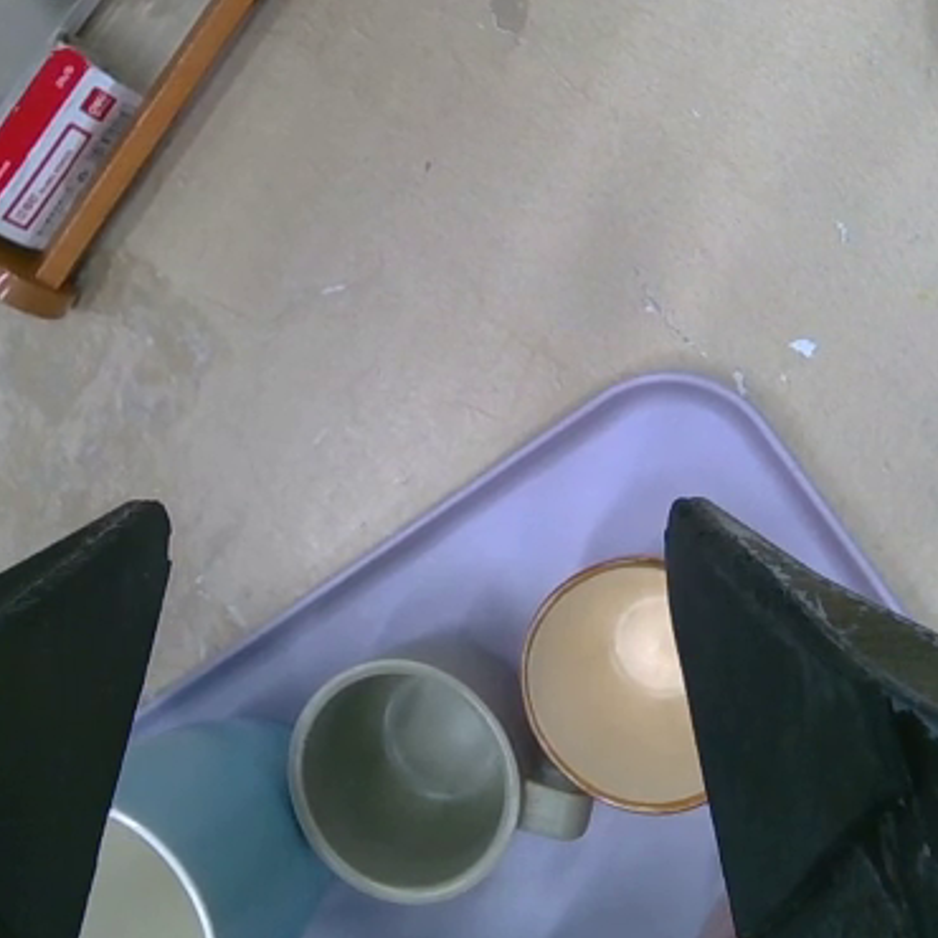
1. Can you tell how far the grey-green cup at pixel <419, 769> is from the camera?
31.6 cm
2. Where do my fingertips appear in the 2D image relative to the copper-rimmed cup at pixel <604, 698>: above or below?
Above
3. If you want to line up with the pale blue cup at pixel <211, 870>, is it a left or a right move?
Left
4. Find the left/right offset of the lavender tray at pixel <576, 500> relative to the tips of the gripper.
Right 4.3 cm
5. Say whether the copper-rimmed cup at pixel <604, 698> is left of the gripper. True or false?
False
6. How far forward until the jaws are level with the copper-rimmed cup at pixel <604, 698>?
3.1 cm
